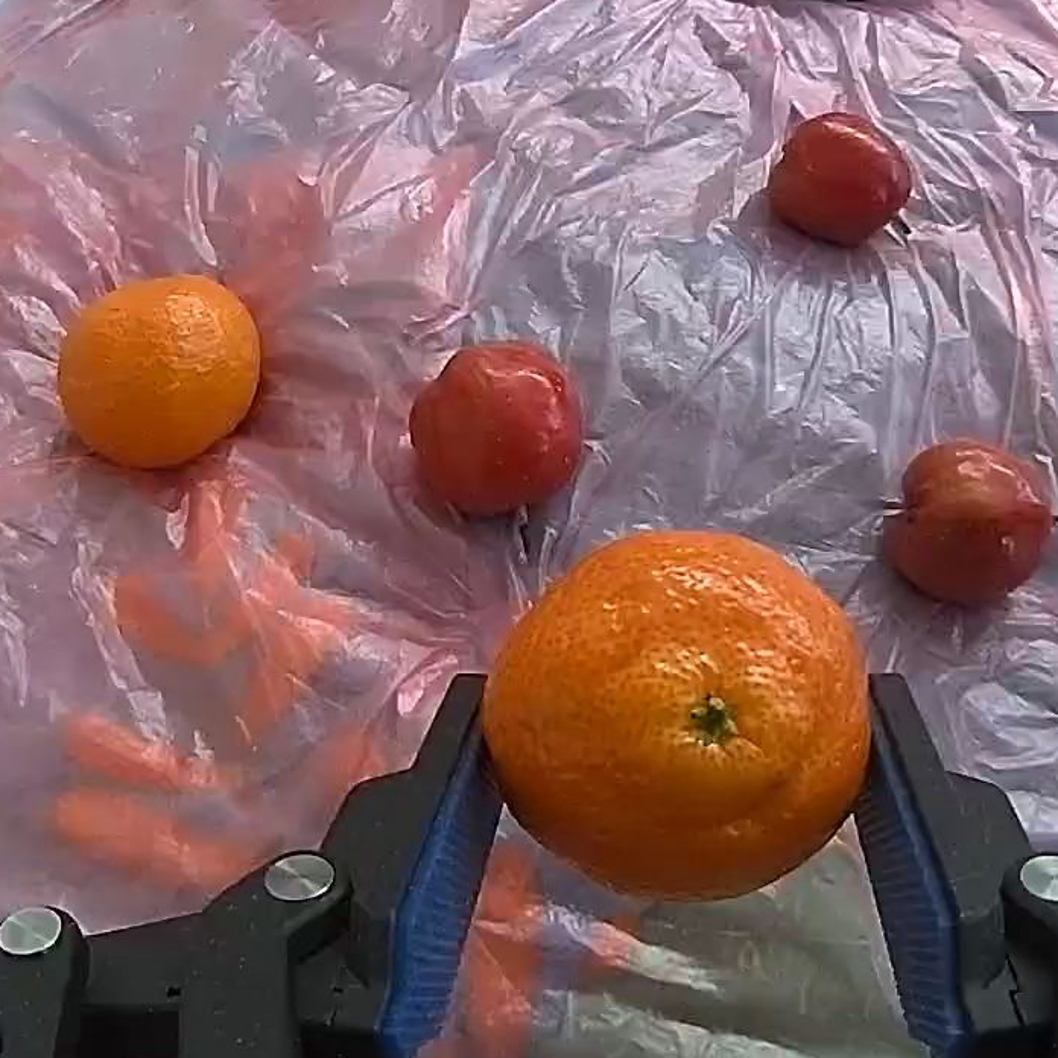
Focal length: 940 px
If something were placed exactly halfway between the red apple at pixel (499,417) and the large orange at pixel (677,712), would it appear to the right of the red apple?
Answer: Yes.
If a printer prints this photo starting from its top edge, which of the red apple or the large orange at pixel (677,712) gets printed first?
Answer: The red apple.
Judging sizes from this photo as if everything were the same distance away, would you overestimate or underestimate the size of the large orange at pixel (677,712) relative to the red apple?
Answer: Overestimate.
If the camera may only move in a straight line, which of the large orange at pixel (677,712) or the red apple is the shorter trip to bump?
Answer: The large orange.
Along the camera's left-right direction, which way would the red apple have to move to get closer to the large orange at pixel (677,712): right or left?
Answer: Right.
